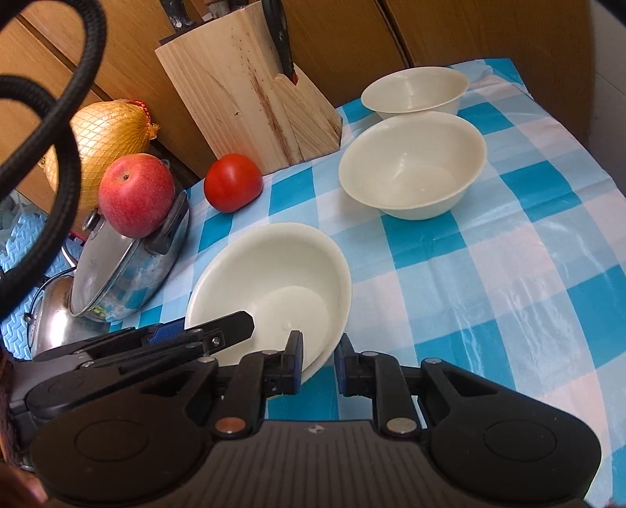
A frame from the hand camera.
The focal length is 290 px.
> Depth-wise, point (412,430) or point (499,237): which comes first?
Point (412,430) is closer to the camera.
> Calculate the distance from point (303,110) to point (499,237). In centimetres, please.
Looks like 22.0 cm.
> Is point (303,110) less than 20 cm from the camera? Yes or no?
no
